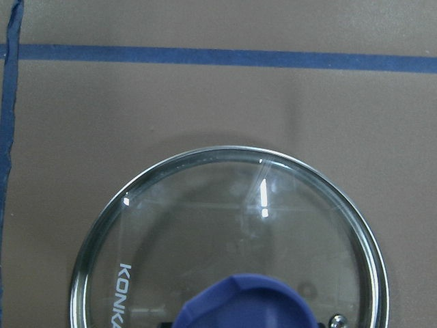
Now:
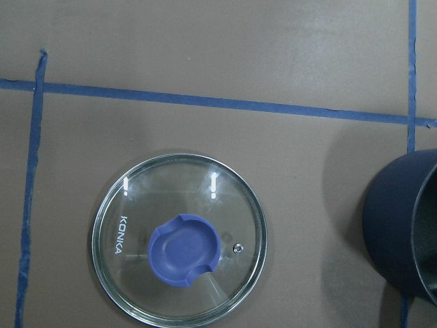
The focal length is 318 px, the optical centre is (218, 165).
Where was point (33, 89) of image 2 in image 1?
[3, 56]
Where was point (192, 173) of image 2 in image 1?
[248, 180]
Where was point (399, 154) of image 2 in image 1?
out of view
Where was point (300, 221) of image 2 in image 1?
out of view
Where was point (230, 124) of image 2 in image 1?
[313, 95]
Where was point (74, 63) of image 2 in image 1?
[60, 12]
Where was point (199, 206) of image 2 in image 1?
[261, 236]
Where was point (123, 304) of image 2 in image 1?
out of view
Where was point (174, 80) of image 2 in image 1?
[215, 27]
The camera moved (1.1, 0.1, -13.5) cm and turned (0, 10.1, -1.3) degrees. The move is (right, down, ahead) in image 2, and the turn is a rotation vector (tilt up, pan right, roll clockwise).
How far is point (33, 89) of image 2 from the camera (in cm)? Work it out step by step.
Match in image 1: (3, 56)
Lens distortion: small
Corrected for the turn = (3, 56) rotated by (0, -10.1, 1.3) degrees = (-88, 33)
Parallax in x = -88 - 33 = -121 px
Pixels from centre = -88 - 218 = -306 px
Depth = (focal length * move right - pixels from centre * move ahead) / parallax = (318 * 1.1 - (-306) * (-13.5)) / (-121) = (349.8 - 4131) / (-121) = -3781.2 / (-121) = 31.2 cm
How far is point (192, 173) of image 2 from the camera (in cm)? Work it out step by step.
Match in image 1: (248, 180)
Lens distortion: small
Corrected for the turn = (248, 180) rotated by (0, -10.1, 1.3) degrees = (191, 180)
Parallax in y = 180 - 173 = 7 px, too small to triangulate
Depth by eye ≈ 32.9 cm
